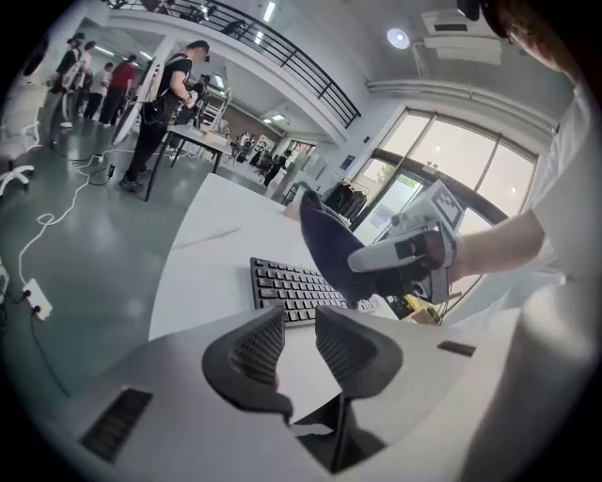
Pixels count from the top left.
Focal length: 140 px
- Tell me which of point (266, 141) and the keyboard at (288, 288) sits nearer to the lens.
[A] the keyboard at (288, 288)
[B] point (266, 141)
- A
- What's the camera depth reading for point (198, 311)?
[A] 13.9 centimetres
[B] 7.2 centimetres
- A
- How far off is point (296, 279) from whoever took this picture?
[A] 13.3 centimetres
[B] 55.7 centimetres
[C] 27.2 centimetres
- C
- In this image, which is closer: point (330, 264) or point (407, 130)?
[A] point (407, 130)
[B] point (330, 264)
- B
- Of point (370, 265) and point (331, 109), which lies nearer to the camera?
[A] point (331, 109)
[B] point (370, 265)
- B
